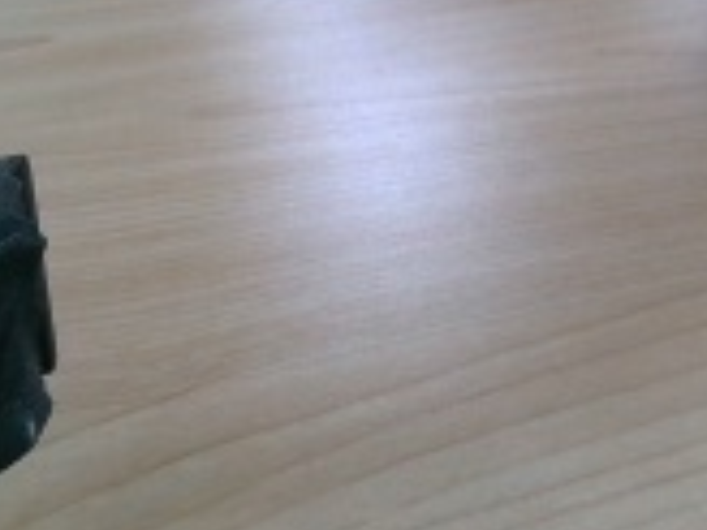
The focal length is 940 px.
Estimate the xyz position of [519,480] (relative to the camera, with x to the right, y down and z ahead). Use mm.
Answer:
(27, 35, 155)

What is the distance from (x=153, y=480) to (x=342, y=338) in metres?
0.04

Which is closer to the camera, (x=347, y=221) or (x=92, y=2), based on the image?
(x=347, y=221)

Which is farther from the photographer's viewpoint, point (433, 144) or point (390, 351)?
point (433, 144)

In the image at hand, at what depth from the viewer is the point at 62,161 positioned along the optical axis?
0.737 feet

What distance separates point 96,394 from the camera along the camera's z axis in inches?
6.72

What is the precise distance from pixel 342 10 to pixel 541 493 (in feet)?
0.59

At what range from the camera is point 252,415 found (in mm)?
166

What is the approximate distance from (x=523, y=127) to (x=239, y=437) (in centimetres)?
11.5

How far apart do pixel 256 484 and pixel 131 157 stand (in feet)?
0.33

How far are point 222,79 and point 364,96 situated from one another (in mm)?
39

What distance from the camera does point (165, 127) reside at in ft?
0.78

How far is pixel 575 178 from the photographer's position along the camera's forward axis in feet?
0.71

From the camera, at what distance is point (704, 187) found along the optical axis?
215 millimetres

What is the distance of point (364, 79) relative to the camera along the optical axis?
253 millimetres

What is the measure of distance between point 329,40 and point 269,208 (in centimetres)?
8.1

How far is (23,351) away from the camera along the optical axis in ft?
0.28

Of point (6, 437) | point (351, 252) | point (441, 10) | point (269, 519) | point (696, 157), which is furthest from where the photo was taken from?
point (441, 10)

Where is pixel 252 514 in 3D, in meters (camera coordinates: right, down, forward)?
(-0.015, 0.039, 0.152)

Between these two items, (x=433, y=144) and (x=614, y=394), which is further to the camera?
(x=433, y=144)

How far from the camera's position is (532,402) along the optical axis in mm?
167

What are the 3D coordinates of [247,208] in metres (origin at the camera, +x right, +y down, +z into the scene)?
(-0.023, -0.013, 0.210)

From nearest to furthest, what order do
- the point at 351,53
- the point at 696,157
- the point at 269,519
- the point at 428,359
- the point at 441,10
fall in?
the point at 269,519 → the point at 428,359 → the point at 696,157 → the point at 351,53 → the point at 441,10
